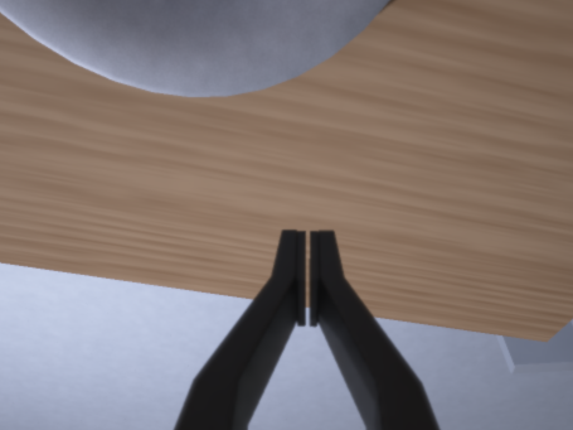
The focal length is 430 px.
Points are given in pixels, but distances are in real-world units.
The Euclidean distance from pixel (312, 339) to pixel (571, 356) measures 1.06m.
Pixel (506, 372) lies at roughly 2.26m from the camera.
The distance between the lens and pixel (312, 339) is 2.09m.
